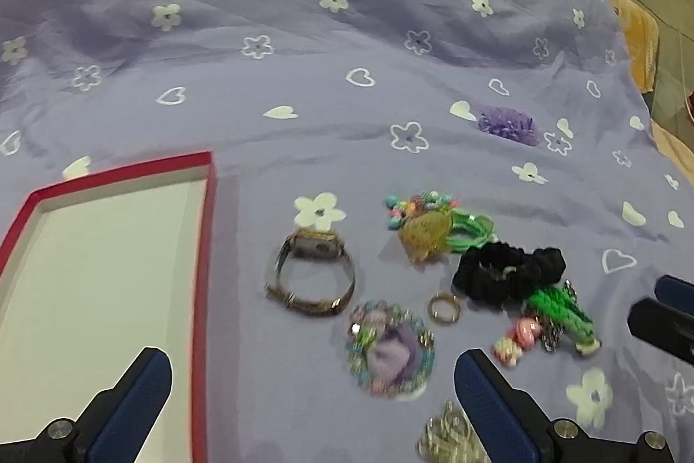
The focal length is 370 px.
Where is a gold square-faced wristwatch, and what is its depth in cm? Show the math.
Location: (311, 245)
Opposite edges: (277, 256), (354, 287)
Apparent span = √((354 - 277)² + (287 - 256)²) = 83 px
Real span ≈ 6.0 cm
Distance from the camera = focal length · real span / apparent span = 370 · 6.0 / 83 = 26.7 cm
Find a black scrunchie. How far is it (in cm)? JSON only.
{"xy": [495, 274], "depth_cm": 23.2}
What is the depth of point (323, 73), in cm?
44.2
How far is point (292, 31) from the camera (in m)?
0.456
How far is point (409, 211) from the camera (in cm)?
28.9
